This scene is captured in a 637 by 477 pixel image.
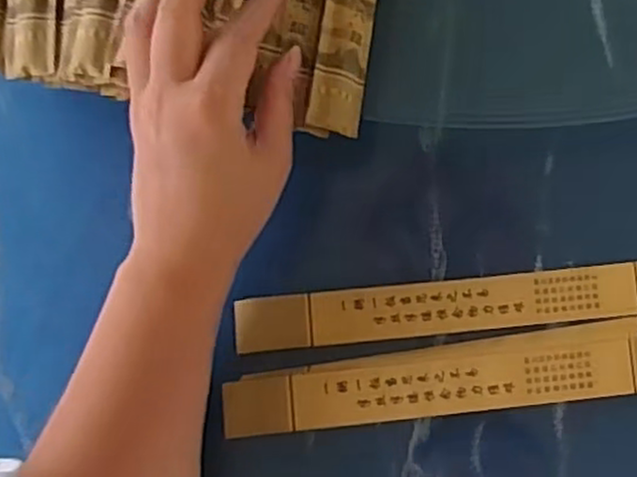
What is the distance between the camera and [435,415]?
1.238 ft

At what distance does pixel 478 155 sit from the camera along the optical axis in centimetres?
41.4

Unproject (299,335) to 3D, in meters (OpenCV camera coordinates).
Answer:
(-0.009, 0.056, 0.409)

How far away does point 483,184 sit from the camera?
16.19 inches

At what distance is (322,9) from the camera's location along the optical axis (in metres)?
0.401

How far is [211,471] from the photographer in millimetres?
398

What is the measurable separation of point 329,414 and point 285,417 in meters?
0.024

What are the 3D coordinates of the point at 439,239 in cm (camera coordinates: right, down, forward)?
(7.2, 0.0, 41.0)

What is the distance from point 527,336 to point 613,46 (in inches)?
7.29

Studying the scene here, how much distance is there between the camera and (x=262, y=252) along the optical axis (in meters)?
0.438

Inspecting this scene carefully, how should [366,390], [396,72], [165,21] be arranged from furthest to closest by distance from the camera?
[396,72] → [366,390] → [165,21]

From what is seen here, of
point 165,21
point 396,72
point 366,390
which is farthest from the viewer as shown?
point 396,72

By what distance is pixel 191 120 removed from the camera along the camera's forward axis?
339mm

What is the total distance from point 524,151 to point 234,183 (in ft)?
0.566

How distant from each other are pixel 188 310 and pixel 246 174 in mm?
70

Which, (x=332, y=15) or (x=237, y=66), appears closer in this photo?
(x=237, y=66)

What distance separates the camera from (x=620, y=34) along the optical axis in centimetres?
41.0

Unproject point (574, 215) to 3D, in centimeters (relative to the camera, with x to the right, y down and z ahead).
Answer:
(15.2, -1.5, 39.8)

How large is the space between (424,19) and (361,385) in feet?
0.736

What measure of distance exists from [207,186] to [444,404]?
167 millimetres

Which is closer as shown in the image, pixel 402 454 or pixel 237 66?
pixel 237 66

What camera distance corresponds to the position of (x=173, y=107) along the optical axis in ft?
1.127

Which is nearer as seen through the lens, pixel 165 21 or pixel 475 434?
pixel 165 21
